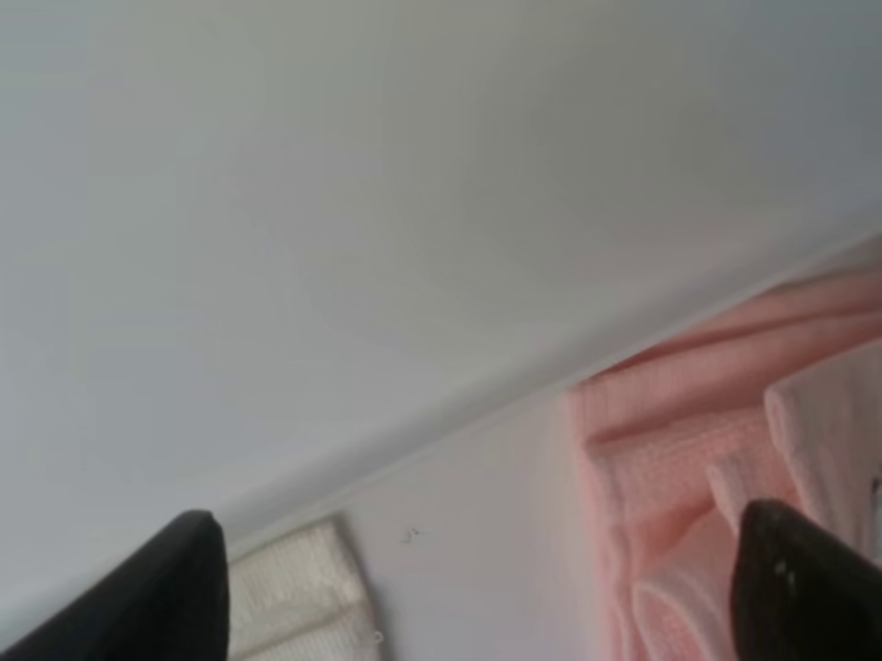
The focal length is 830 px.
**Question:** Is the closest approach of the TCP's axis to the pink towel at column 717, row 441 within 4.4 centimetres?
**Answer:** no

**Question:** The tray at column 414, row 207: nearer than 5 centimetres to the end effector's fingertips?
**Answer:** no

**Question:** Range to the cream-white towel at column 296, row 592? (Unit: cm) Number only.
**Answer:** 21.0

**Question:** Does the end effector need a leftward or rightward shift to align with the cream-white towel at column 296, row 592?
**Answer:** left

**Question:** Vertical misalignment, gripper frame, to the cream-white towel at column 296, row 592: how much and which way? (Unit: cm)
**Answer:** down: 6.6

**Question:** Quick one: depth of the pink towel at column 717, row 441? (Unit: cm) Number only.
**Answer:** 22.3

